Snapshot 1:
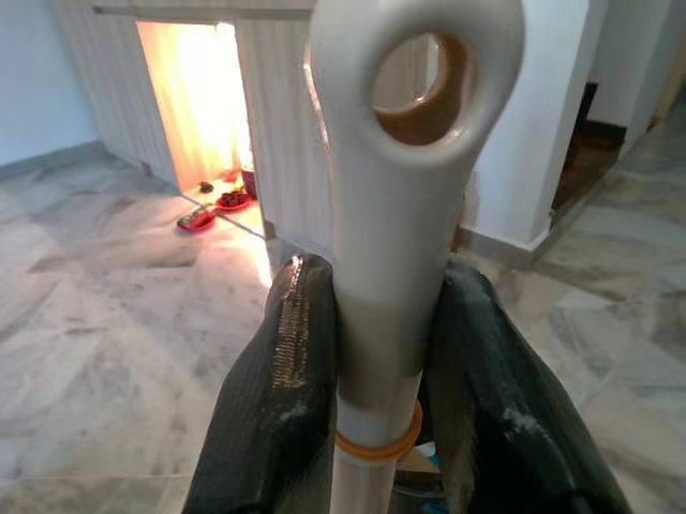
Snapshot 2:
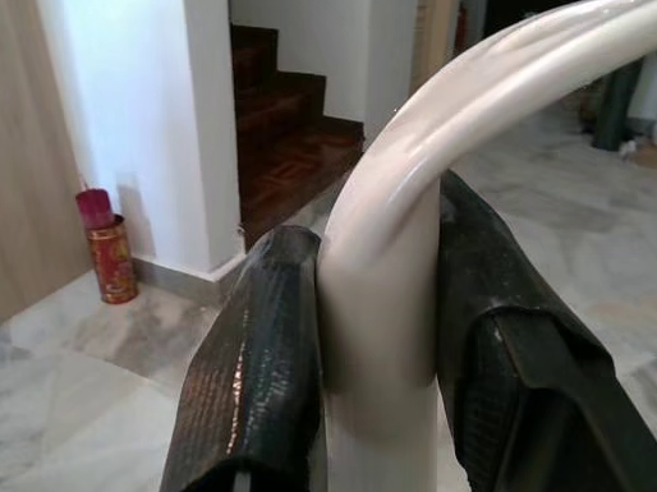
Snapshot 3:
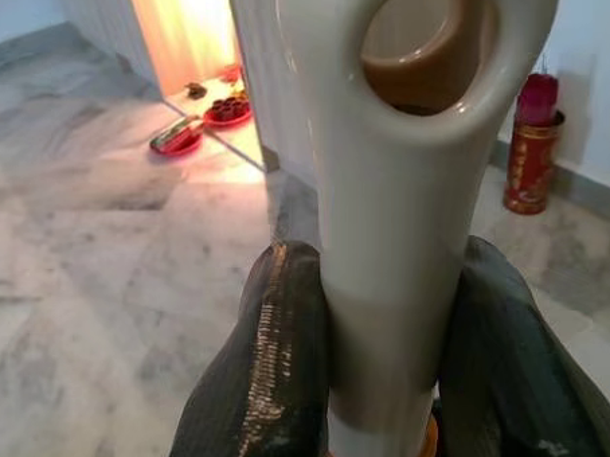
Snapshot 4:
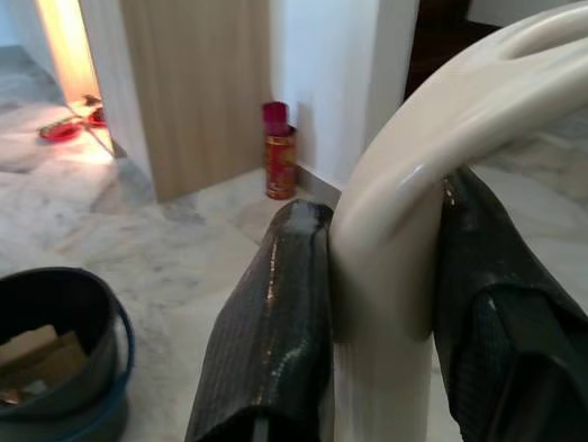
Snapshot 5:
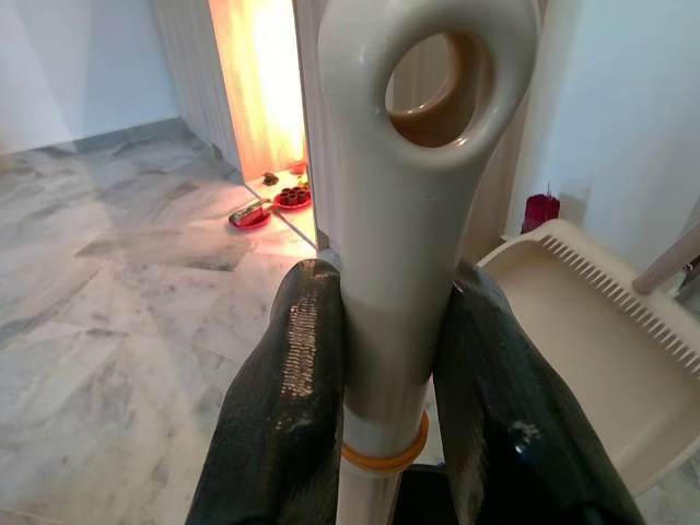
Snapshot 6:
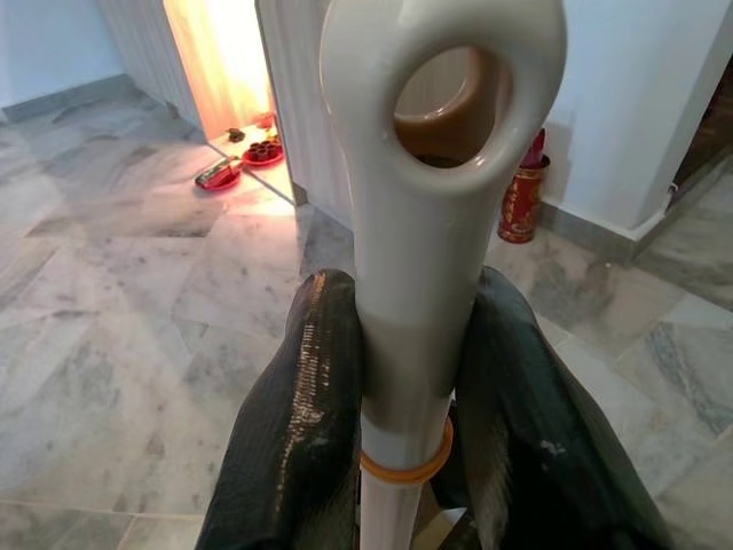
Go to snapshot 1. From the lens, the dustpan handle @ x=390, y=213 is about 6.6 cm away.
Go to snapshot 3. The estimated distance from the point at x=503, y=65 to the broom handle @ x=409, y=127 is 1.3 cm.
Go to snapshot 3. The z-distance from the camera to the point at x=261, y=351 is 6.5 cm.
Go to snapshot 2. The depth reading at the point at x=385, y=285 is 7.1 cm.
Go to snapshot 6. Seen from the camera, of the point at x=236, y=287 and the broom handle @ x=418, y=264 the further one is the point at x=236, y=287.
